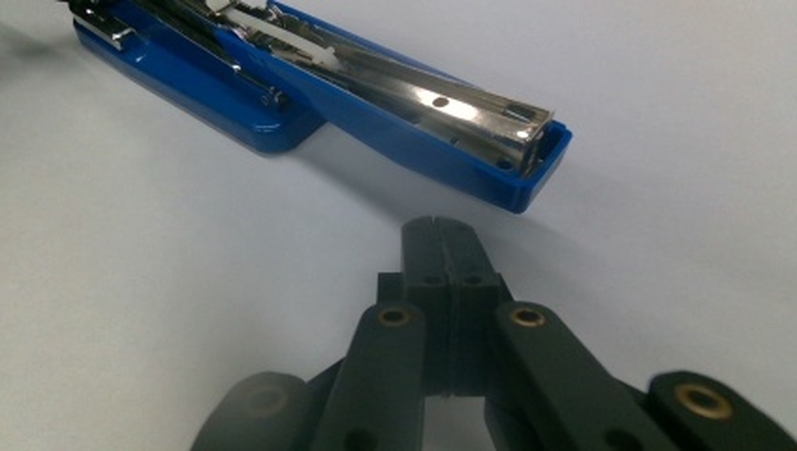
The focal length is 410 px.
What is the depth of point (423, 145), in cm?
10.4
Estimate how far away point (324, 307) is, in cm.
11.4
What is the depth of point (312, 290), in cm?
11.7
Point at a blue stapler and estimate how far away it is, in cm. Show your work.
Location: (262, 68)
Edges: (287, 148), (335, 28)
Size in pixels = √((335 - 287)² + (148 - 28)²) = 129 px
Real size ≈ 4.3 cm
Depth = focal length × real size / size in pixels = 410 × 4.3 / 129 = 13.7 cm
